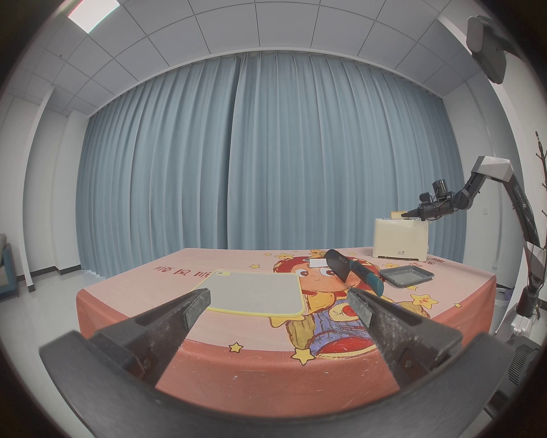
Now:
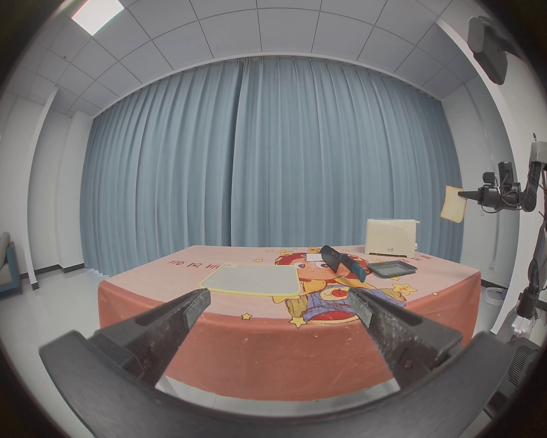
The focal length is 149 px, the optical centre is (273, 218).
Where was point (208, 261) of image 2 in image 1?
[197, 267]
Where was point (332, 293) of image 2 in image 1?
[343, 311]
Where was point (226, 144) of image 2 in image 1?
[222, 141]
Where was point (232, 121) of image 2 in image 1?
[228, 116]
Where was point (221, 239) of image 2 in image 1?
[217, 241]
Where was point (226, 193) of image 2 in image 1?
[222, 192]
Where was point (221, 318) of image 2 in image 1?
[203, 349]
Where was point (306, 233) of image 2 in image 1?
[307, 233]
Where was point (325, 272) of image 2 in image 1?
[332, 281]
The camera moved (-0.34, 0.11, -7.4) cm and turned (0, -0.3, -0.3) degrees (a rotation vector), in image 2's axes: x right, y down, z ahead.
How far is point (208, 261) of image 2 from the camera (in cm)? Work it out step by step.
Same point in image 1: (197, 267)
Lens distortion: too large to triangulate
Estimated depth ≈ 53.9 cm
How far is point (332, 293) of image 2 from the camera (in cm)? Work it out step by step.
Same point in image 1: (343, 311)
Lens distortion: too large to triangulate
Estimated depth ≈ 30.7 cm
